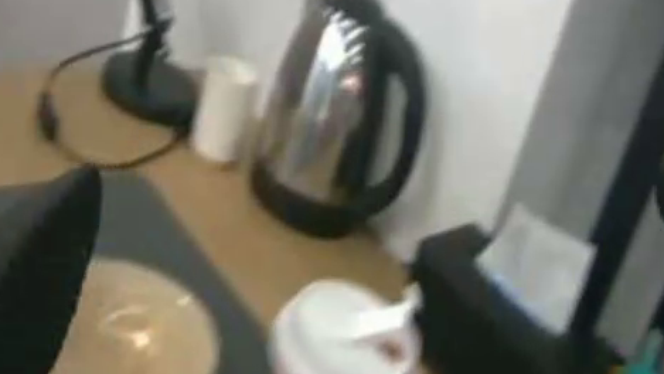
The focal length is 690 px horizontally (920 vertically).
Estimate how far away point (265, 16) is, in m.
1.161
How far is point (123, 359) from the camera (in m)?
0.569
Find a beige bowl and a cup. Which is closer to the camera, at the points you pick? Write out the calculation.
Beige bowl: at (133, 366), depth ≈ 56.6 cm
Cup: at (222, 115), depth ≈ 94.2 cm
Depths: 56.6 < 94.2
Closer to the camera: beige bowl
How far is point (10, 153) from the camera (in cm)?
80.7
